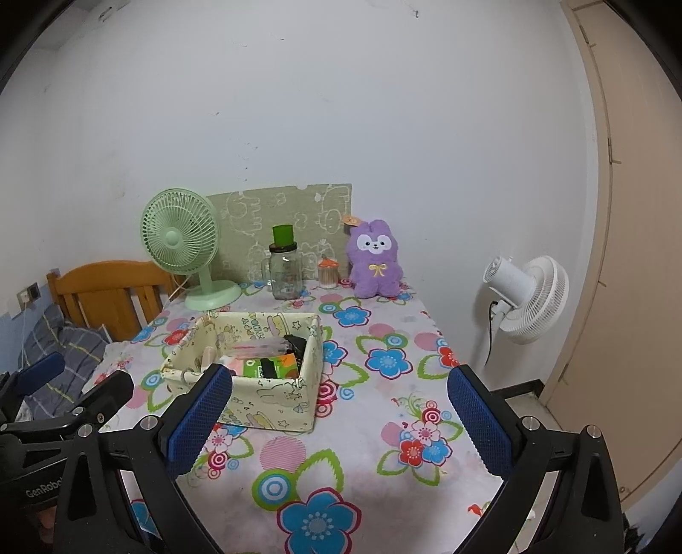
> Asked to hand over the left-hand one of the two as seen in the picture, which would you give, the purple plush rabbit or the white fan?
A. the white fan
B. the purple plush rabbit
B
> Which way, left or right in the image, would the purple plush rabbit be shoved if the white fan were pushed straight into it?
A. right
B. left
B
